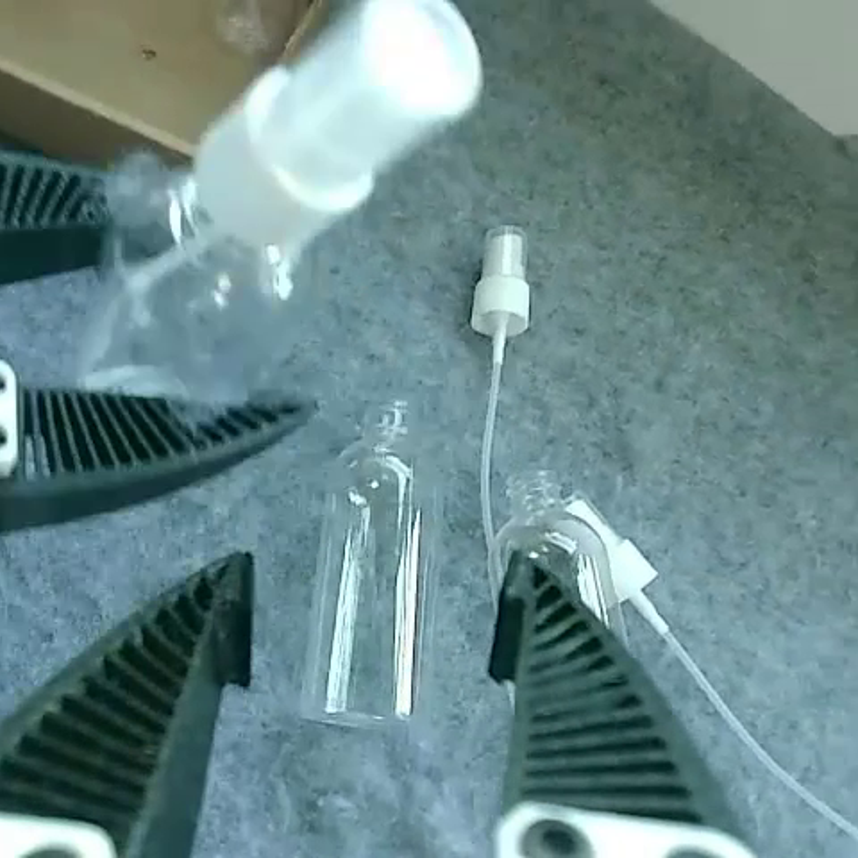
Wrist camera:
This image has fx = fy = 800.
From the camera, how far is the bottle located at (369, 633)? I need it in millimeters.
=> 284 mm or so.
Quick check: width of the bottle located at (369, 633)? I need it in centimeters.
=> 4 cm
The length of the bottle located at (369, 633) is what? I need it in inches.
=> 5 in end to end.
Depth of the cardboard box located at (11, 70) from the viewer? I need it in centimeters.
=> It's about 29 cm away.
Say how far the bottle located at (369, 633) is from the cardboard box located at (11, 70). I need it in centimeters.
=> Roughly 24 cm.
